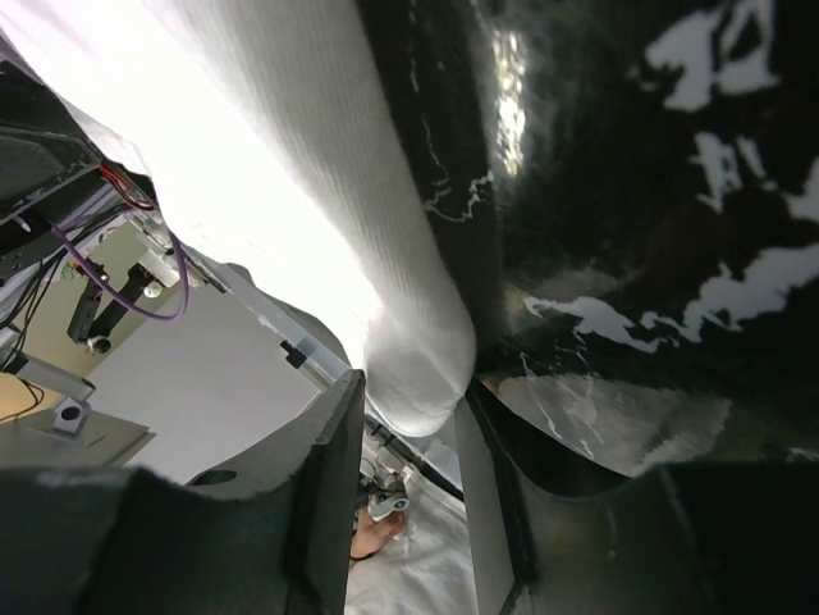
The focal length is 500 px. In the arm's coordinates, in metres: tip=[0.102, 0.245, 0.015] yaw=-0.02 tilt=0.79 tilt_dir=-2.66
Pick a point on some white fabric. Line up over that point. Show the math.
White fabric: at (248, 105)
Going straight down, the gripper lands at: (408, 378)
Error right in the picture: about -0.019 m
Error up in the picture: about 0.100 m
Picture right, in the arm's axes = (cos(yaw), sin(yaw)) = (cos(-0.02), sin(-0.02)) = (1.000, -0.020)
Picture up, in the arm's axes = (-sin(yaw), cos(yaw)) = (0.020, 1.000)
Move = error right * picture right + error up * picture up = -0.019 * (1.000, -0.020) + 0.100 * (0.020, 1.000) = (-0.017, 0.100) m
Goal = tip + move = (0.102, 0.245) + (-0.017, 0.100) = (0.085, 0.345) m
Distance to move = sqrt((-0.017)^2 + 0.100^2) = 0.101 m
Lined up already (within 0.02 m)? 0.101 >= 0.02, so no
